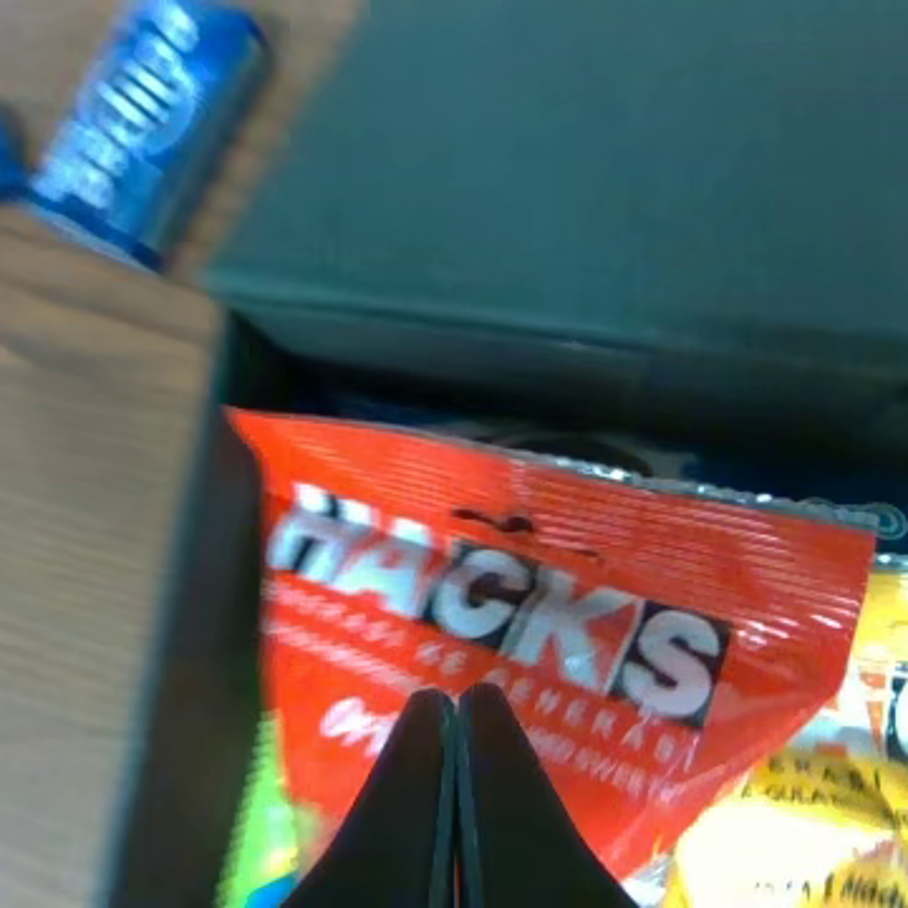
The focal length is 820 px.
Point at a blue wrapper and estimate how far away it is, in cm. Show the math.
Location: (180, 66)
Opposite edges: (83, 85), (217, 155)
Apparent span = sqrt((217 - 83)**2 + (155 - 85)**2) = 151 px
Real span ~ 4.3 cm
Distance = focal length * real span / apparent span = 820 * 4.3 / 151 = 23.4 cm
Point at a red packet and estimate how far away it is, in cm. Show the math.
Location: (477, 566)
Opposite edges: (266, 607), (816, 710)
Apparent span = sqrt((816 - 266)**2 + (710 - 607)**2) = 560 px
Real span ~ 9.9 cm
Distance = focal length * real span / apparent span = 820 * 9.9 / 560 = 14.5 cm
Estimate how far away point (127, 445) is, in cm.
23.6
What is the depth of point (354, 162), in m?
0.163
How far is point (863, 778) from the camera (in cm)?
14.6
